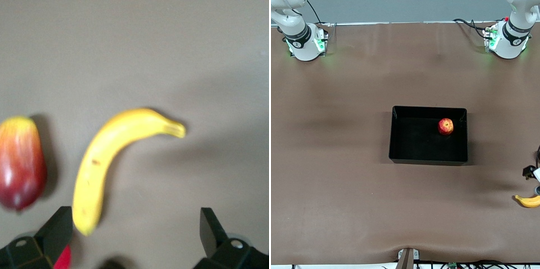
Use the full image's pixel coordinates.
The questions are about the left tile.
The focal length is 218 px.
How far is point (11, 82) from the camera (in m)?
0.298
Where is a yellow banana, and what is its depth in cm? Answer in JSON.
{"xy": [102, 150], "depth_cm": 25.2}
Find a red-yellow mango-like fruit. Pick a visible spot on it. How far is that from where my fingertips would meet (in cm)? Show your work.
Where the fingertips would meet: at (136, 219), depth ~ 16.4 cm
Red-yellow mango-like fruit: at (15, 162), depth ~ 25.4 cm
Ahead = object depth - fingertip depth = 25.4 - 16.4 = 9.0 cm
Right of the fingertips ~ -14.7 cm
Down from the fingertips ~ -3.2 cm
Distance = sqrt(ahead**2 + right**2 + down**2) = sqrt(9.0**2 + (-14.7)**2 + (-3.2)**2) = 17.5 cm
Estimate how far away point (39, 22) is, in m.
0.285
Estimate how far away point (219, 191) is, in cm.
27.6
